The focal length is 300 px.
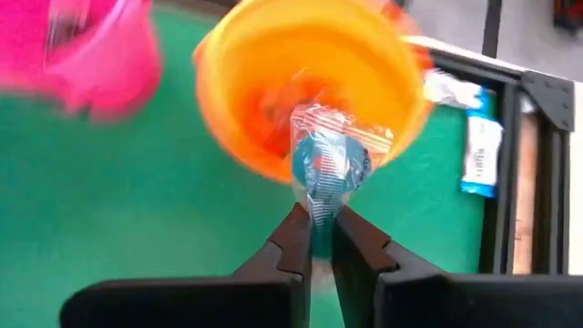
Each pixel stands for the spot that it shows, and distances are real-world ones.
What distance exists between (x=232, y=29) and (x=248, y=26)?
0.043ft

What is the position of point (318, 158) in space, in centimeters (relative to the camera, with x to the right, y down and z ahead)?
(0.7, -0.2, 9.1)

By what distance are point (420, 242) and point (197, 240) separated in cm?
21.8

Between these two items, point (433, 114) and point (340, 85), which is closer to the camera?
point (340, 85)

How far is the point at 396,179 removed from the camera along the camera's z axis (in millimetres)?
310

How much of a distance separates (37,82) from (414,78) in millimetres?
262

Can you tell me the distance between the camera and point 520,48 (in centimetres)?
140.3

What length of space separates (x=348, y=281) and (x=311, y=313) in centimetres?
22.0

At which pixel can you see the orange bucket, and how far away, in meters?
[310,64], 0.261 meters

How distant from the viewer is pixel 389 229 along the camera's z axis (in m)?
0.298

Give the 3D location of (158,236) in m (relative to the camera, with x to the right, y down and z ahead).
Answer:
(-0.130, 0.067, 0.277)

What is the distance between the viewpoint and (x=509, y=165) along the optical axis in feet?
1.022

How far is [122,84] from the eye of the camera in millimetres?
250

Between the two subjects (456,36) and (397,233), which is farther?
(456,36)

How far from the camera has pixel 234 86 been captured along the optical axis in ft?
0.786

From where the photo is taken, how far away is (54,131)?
0.951ft

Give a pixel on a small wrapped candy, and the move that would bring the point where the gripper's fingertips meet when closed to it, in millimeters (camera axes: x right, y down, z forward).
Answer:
(330, 158), offset (0, -21, -17)

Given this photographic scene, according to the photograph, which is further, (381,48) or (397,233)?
(397,233)

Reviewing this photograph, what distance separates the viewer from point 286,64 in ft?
0.845
